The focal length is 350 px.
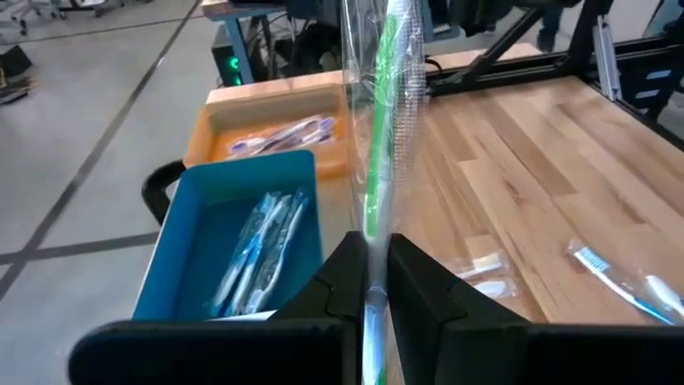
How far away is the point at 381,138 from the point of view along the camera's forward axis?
9.3 centimetres

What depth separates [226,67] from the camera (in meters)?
2.105

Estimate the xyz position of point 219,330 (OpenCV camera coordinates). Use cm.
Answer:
(-1.3, 1.4, 3.5)

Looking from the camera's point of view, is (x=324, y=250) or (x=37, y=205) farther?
(x=37, y=205)

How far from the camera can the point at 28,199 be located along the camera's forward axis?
1991 millimetres

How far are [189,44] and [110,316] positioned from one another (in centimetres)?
311.8

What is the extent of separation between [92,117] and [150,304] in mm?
2982

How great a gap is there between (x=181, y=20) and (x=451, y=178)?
4.822 meters

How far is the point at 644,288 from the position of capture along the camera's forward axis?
1.160 feet

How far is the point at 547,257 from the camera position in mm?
398

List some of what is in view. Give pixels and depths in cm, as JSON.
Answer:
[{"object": "green toothbrush", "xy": [382, 128], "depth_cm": 9.3}]

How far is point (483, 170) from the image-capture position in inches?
20.33

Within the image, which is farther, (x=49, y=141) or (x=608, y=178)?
(x=49, y=141)

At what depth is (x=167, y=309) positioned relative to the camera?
37.5 centimetres

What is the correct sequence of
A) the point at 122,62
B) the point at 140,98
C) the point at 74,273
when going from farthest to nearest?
the point at 122,62, the point at 140,98, the point at 74,273

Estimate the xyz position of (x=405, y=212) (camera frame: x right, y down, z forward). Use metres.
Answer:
(0.084, 0.023, 0.472)

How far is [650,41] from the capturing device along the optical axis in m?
0.707

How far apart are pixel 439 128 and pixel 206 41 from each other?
148.27 inches
